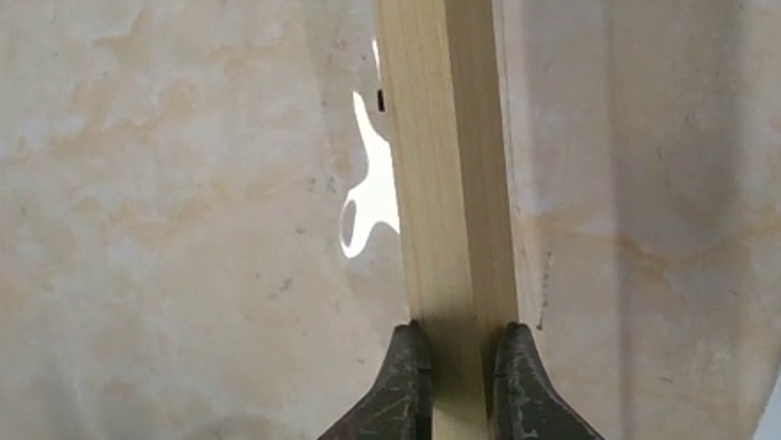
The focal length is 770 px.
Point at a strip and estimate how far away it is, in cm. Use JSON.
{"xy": [437, 73], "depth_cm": 11.6}
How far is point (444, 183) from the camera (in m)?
0.121
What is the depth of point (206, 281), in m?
0.251
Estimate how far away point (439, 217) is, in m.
0.123
